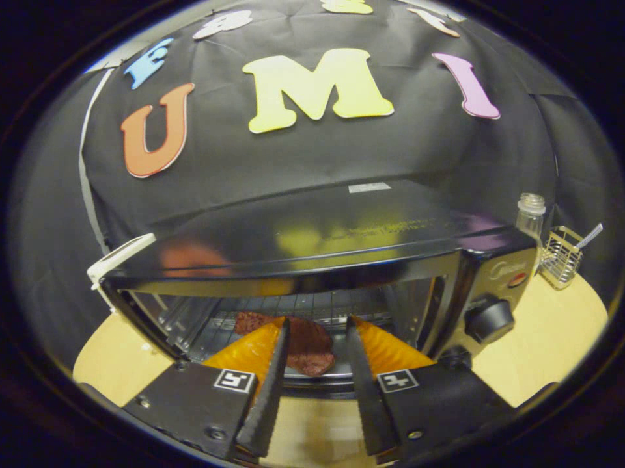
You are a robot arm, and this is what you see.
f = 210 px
Guess how far point 456,138 is from the lens. Reply in plain English. Answer: It's about 409 mm away.
Distance between point 271,191 and point 328,132 please
Reply in plain English. Answer: My estimate is 210 mm.
Which is nearer to the camera, would you say: point 443,142 or point 400,243? Reply in plain English. Answer: Point 400,243, I think.
the depth at point 259,292? Reply in plain English. Answer: Estimated at 97 mm.
What distance is there between point 199,162 and point 400,243? Reply in plain English. Answer: Estimated: 538 mm.
Work out how far point 271,191 is from the camera's viewpoint. Reply in plain English. Answer: Maybe 486 mm.
Depth of point 199,162 from the viewer? Reply in plain English. Answer: Approximately 459 mm.
